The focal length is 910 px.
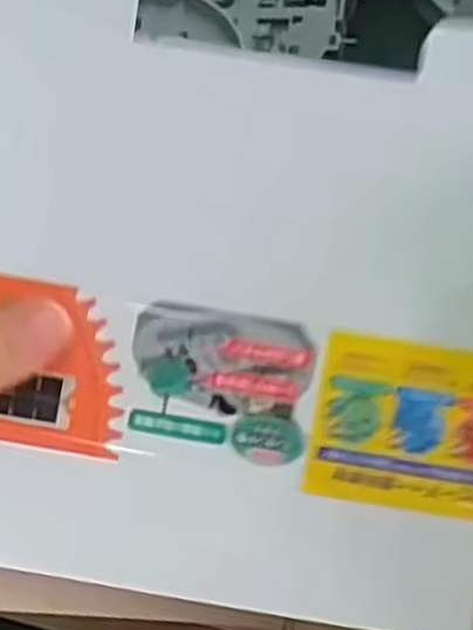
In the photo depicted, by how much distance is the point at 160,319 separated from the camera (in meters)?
0.252

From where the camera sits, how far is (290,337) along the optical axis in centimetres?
25.5

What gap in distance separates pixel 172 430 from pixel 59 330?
1.66 inches

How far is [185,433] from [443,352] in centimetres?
7.4

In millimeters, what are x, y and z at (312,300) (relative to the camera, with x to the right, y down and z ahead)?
(20, -3, 261)

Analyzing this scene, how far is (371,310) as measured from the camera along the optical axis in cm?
26.2

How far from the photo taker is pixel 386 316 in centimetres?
26.2

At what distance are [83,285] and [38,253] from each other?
0.015 meters

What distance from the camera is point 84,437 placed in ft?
0.817

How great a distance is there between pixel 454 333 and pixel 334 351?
0.111ft

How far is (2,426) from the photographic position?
0.244 metres

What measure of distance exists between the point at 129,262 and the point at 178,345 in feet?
0.088

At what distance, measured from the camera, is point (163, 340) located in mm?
252

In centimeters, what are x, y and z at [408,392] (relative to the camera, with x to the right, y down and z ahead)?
(4.6, 2.2, 25.6)

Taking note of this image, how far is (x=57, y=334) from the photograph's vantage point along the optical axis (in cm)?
24.2

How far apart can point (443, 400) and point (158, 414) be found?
0.078 metres

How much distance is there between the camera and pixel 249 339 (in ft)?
0.832

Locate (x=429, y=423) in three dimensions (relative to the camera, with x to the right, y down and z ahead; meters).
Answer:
(0.052, 0.031, 0.257)
